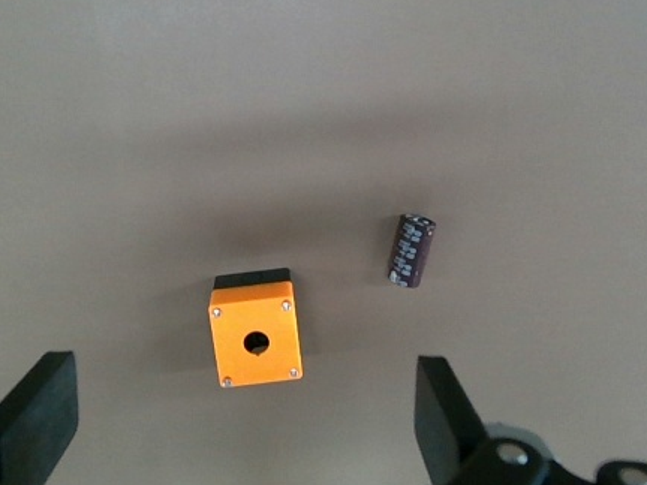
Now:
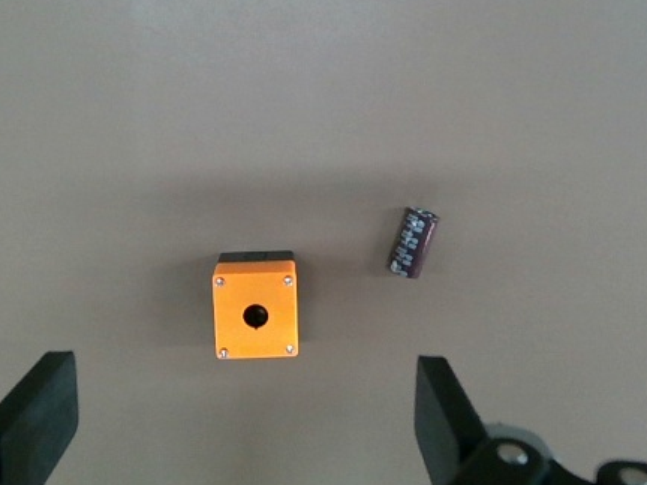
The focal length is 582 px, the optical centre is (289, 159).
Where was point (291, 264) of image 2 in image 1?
[288, 286]
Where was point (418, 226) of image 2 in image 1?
[415, 236]
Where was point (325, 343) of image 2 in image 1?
[329, 356]
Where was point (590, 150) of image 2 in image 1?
[587, 142]
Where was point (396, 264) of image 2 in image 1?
[395, 274]
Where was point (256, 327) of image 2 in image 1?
[258, 353]
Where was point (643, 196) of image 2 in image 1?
[643, 184]
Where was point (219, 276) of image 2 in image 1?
[216, 306]
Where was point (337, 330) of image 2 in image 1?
[340, 342]
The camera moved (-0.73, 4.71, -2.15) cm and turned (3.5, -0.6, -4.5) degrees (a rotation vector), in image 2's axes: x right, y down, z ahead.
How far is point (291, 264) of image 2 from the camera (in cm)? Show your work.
Same point in image 1: (288, 286)
Lens distortion: small
Without the rotation = (288, 286) rotated by (-3.5, 0.6, 4.5) degrees = (283, 324)
Shift in y = 324 - 264 = 60 px
Pixels from centre = 324 - 159 = 165 px
Depth = (focal length * move down - pixels from centre * move ahead) / shift = (582 * 4.71 - 165 * (-2.15)) / 60 = (2741.22 - (-354.75)) / 60 = 3095.97 / 60 = 51.6 cm
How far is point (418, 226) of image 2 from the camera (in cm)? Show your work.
Same point in image 1: (415, 236)
Lens distortion: small
Without the rotation = (415, 236) rotated by (-3.5, 0.6, 4.5) degrees = (415, 283)
Shift in y = 283 - 226 = 57 px
Pixels from centre = 283 - 159 = 124 px
Depth = (focal length * move down - pixels from centre * move ahead) / shift = (582 * 4.71 - 124 * (-2.15)) / 57 = (2741.22 - (-266.6)) / 57 = 3007.82 / 57 = 52.8 cm
